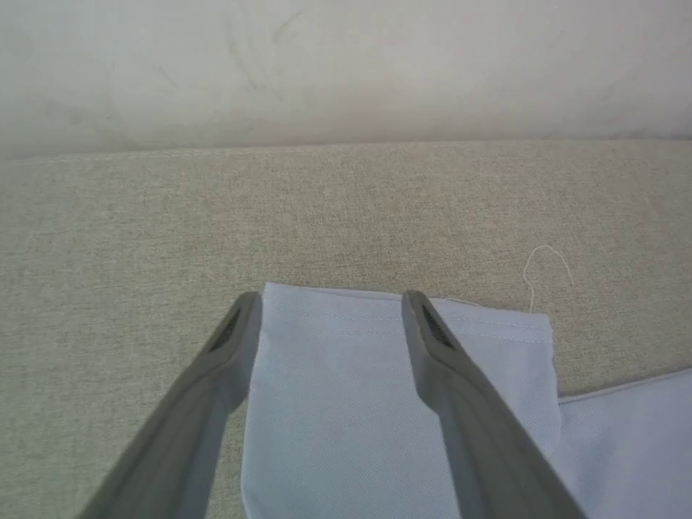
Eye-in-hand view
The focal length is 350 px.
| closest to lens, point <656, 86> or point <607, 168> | Point <607, 168>. |
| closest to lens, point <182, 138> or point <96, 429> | Point <96, 429>. |
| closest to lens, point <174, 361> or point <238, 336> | Point <238, 336>. |
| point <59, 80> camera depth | 28.1 centimeters. |
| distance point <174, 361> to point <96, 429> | 4.3 centimeters. |
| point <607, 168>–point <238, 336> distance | 30.0 centimeters. |
